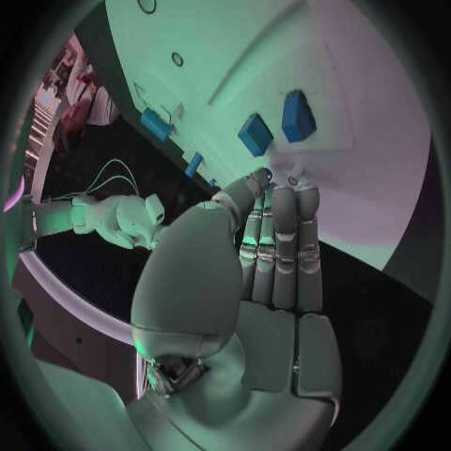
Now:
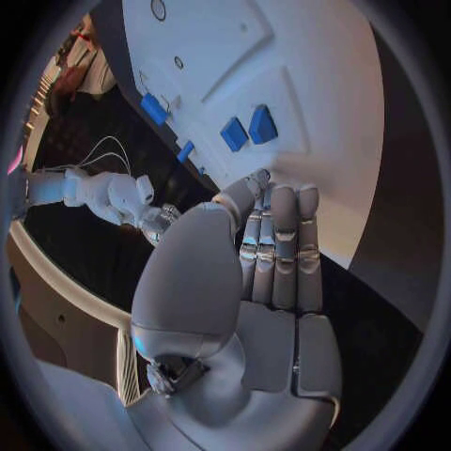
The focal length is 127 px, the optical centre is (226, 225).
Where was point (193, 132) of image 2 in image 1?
[200, 142]
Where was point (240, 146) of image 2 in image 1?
[265, 148]
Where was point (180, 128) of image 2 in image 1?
[186, 140]
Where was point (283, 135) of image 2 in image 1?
[322, 128]
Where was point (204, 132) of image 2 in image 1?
[214, 139]
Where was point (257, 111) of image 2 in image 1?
[290, 99]
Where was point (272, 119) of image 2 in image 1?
[310, 108]
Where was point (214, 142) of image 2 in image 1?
[227, 149]
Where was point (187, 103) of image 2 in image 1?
[191, 110]
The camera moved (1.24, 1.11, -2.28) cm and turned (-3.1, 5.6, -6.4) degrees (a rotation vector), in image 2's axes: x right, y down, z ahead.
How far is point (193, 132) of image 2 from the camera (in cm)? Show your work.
Match in image 1: (200, 142)
Lens distortion: too large to triangulate
Depth by eye ~ 19.2 cm
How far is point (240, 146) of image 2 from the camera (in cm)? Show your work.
Match in image 1: (265, 148)
Lens distortion: too large to triangulate
Depth by eye ~ 10.6 cm
